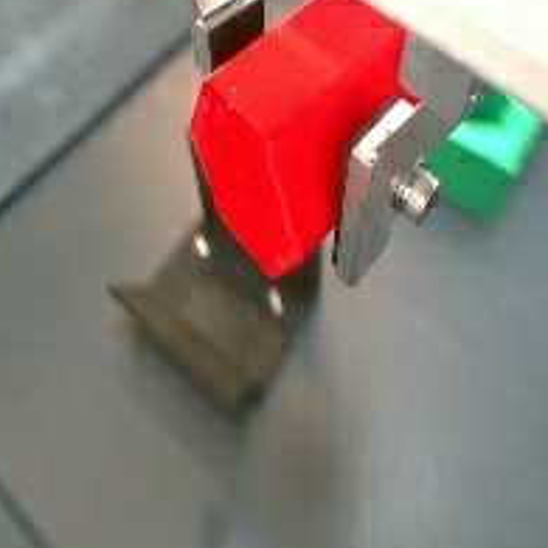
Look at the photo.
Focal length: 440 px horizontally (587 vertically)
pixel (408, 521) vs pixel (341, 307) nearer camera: Pixel (408, 521)
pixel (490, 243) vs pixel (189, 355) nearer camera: Pixel (189, 355)
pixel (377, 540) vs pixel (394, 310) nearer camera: Pixel (377, 540)
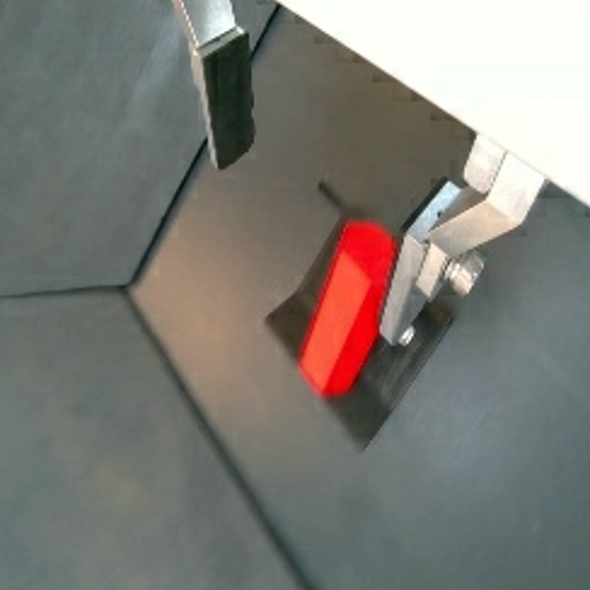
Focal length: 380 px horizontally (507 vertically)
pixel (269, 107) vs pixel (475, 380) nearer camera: Pixel (475, 380)
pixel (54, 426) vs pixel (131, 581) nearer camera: Pixel (131, 581)
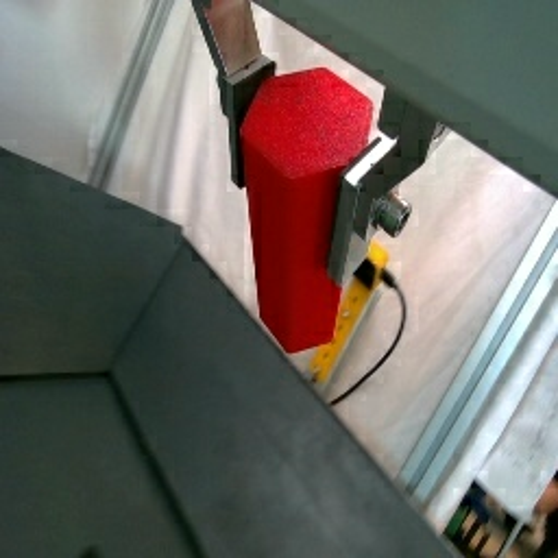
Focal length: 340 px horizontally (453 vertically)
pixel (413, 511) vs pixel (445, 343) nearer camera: Pixel (413, 511)
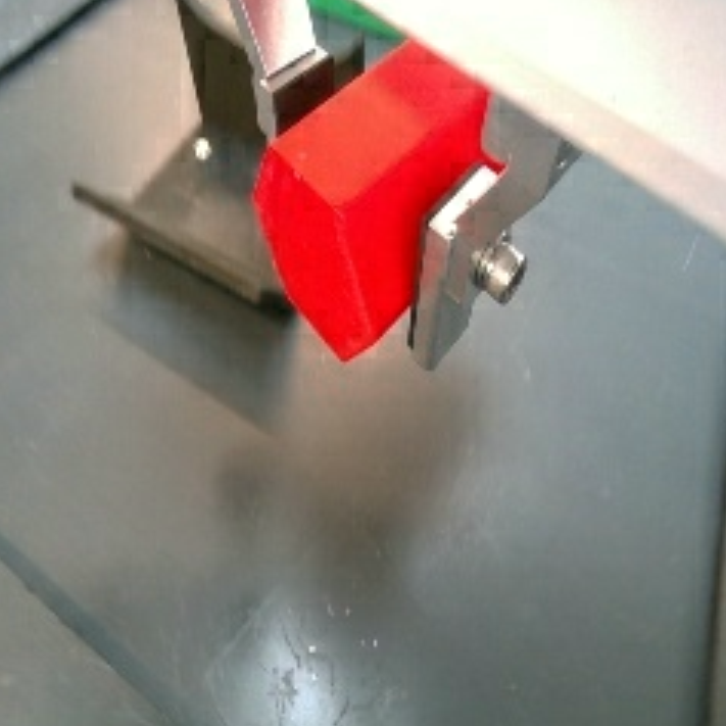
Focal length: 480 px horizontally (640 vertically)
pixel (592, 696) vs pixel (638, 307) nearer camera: Pixel (592, 696)
